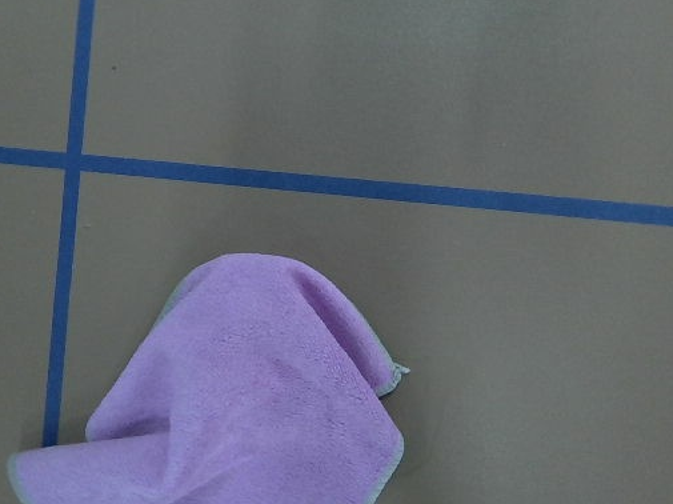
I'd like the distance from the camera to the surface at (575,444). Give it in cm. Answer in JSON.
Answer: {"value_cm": 33.7}
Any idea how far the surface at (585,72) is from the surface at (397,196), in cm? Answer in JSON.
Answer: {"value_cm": 11.7}
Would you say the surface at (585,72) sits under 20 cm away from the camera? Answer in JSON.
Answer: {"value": false}
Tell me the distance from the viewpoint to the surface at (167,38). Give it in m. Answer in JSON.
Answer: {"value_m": 0.359}
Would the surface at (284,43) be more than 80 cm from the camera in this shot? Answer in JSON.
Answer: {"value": false}
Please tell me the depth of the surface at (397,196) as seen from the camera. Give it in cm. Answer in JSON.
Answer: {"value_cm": 34.5}
